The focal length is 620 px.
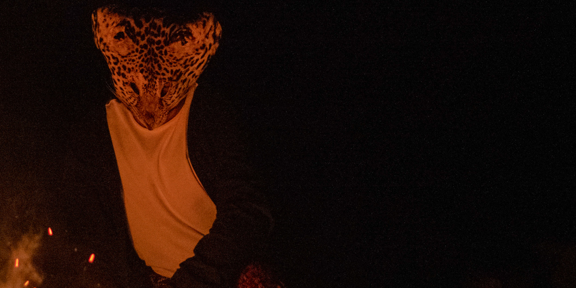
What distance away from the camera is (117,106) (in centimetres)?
355

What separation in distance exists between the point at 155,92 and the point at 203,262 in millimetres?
962

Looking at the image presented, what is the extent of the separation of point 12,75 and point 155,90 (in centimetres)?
156

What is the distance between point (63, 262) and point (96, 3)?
178cm

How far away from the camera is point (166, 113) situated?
11.1ft

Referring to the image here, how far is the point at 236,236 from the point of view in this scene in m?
3.45

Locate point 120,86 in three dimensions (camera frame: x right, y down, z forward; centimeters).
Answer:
(-91, -31, 329)

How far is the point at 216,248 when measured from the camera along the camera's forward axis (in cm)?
339

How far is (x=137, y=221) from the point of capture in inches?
150

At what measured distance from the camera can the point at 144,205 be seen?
3744mm

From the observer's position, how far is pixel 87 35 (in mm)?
4108

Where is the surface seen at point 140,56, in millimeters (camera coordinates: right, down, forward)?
(-757, -451, 3143)

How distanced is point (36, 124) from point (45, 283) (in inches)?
46.0

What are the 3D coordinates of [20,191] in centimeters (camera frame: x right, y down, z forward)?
(-202, 35, 442)

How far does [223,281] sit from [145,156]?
0.86 metres

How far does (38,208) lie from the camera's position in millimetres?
4360

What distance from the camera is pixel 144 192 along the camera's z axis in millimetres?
3700
